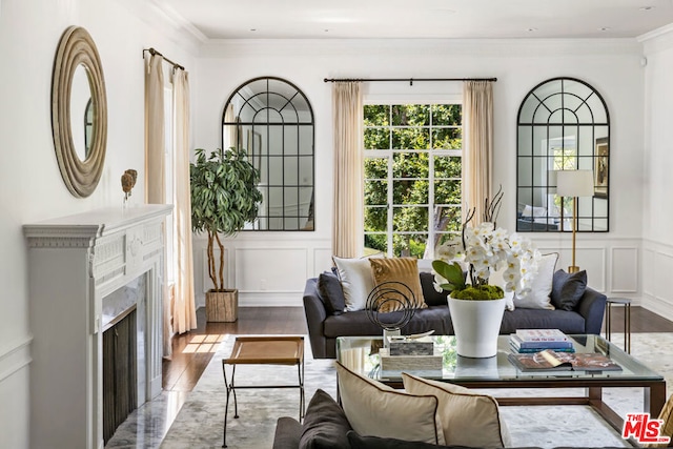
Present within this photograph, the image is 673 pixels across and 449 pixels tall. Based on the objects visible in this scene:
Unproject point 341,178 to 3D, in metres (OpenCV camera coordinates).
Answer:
(0.05, -0.52, 8.96)

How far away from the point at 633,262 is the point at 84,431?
6983 millimetres

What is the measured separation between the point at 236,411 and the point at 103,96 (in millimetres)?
2243

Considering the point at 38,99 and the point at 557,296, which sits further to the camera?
the point at 557,296

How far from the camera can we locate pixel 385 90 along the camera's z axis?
898cm

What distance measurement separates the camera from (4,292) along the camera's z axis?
12.0 feet

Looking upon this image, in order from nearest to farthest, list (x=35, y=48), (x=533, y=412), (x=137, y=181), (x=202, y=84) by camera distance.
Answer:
(x=35, y=48), (x=533, y=412), (x=137, y=181), (x=202, y=84)

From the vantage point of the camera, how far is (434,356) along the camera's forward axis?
13.6 ft

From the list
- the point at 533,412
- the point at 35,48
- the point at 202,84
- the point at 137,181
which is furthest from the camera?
the point at 202,84

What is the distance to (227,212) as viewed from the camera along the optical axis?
26.5ft

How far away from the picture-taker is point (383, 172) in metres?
9.21

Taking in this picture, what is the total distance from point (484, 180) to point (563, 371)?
5.05m

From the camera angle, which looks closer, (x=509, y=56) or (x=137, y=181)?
(x=137, y=181)

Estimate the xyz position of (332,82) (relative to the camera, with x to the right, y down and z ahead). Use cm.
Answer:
(-4, -160, 894)

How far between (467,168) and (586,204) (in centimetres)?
145

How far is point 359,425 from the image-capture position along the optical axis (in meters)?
2.51

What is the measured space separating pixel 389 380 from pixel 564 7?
454cm

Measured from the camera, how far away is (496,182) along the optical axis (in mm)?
9062

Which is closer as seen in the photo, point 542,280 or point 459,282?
point 459,282

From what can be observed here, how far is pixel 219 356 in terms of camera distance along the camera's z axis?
664 centimetres

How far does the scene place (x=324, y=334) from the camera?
5.98 metres

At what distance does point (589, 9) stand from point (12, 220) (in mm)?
5552

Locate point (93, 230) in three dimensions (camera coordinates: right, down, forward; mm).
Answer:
(-1182, 31, 3842)
